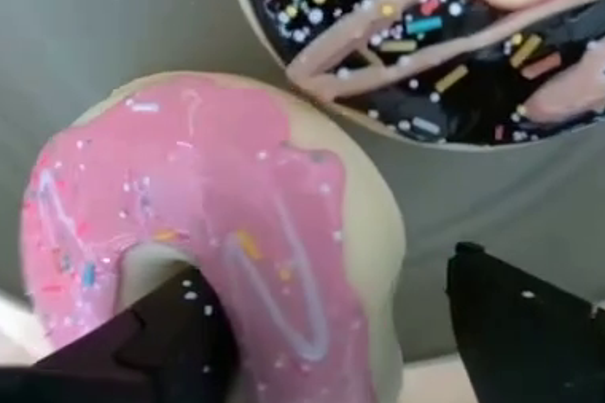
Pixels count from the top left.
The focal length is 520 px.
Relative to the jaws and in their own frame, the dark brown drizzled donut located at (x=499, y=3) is one inch right, two inches up and one inch back.
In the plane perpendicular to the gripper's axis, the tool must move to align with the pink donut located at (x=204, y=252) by one inch left and one inch up.
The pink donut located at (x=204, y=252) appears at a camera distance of three inches.
